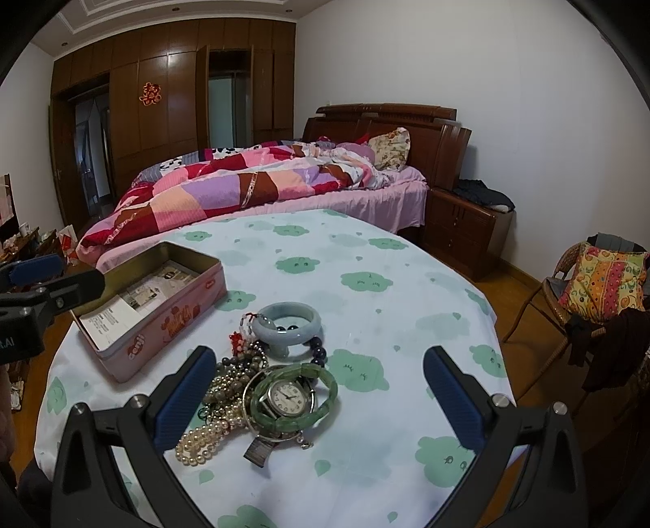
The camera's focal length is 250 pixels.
Prompt: The nightstand @ (463, 227) is less than 31 inches from camera, true?
[a] No
[b] Yes
Response: [a]

Prompt: How far off is the round table @ (365, 252) from the open pink tin @ (162, 320)?
[a] 6.5 inches
[b] 12.7 inches
Response: [b]

Prompt: checking depth order, the watch @ (287, 397) or the round table @ (365, 252) nearer the camera?
[a] the round table
[b] the watch
Response: [b]

Prompt: distance the nightstand @ (463, 227) and the watch @ (287, 397)
[a] 127.8 inches
[b] 61.7 inches
Response: [b]

Prompt: camera to the spot at (330, 436) distance pls
[a] 9.9 inches
[b] 4.5 inches
[c] 6.7 inches
Response: [c]

Prompt: If I'm looking through this camera, how far away is the open pink tin @ (162, 320)?
[a] 9.1 inches
[b] 5.1 inches
[c] 2.9 inches
[d] 1.6 inches
Response: [a]

Prompt: Is the spot at (304, 328) more remote from the camera than the spot at (133, 127)?
[a] No
[b] Yes
Response: [a]

